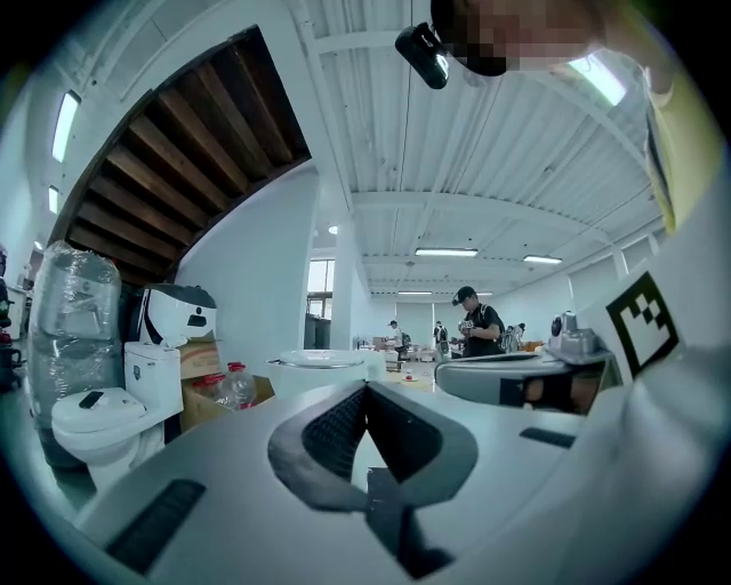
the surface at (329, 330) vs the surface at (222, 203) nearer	The surface at (222, 203)
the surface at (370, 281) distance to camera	5.02 m
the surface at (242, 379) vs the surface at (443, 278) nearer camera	The surface at (242, 379)
